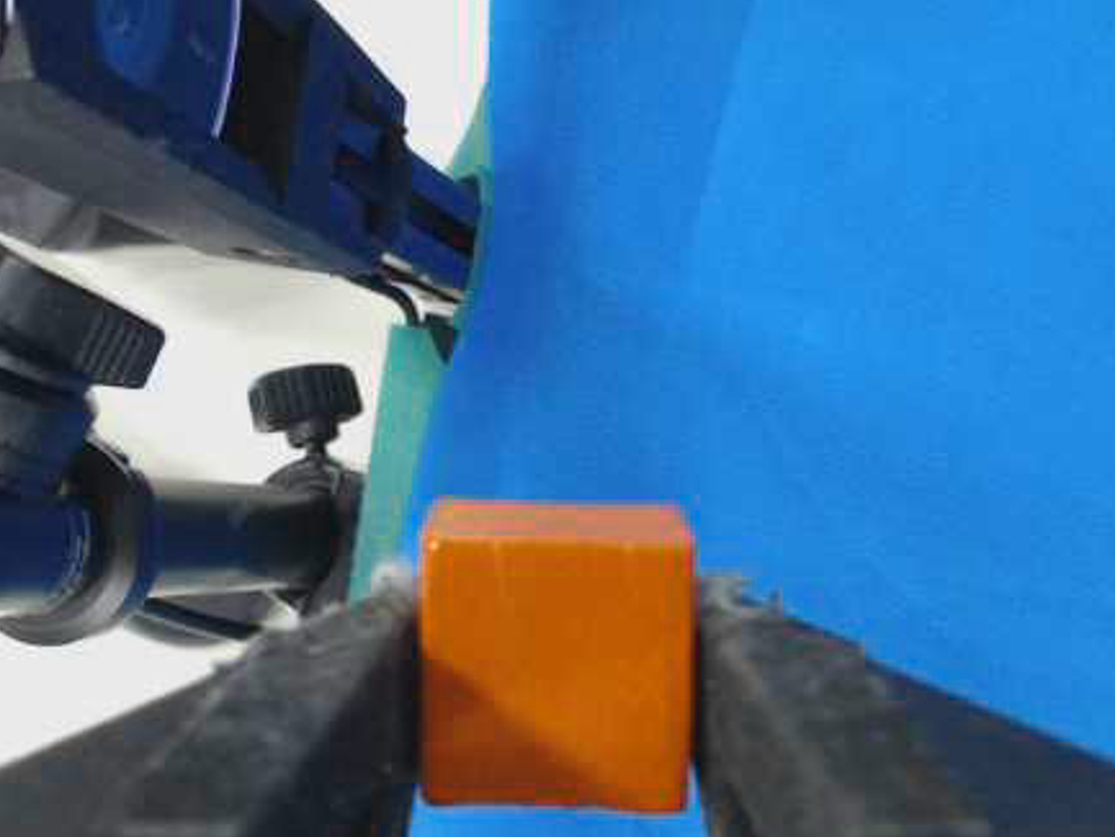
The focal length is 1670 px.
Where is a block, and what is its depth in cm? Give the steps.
Position in the image: (554, 650)
Edge pixels: (553, 808), (559, 506)
Size in pixels = sqrt((559 - 553)**2 + (808 - 506)**2) = 302 px
Real size ~ 2.7 cm
Depth = focal length * real size / size in pixels = 1670 * 2.7 / 302 = 14.9 cm
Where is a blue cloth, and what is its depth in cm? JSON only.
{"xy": [990, 307], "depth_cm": 36.3}
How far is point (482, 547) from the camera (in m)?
0.14
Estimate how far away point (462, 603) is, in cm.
14.2
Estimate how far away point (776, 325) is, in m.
0.37
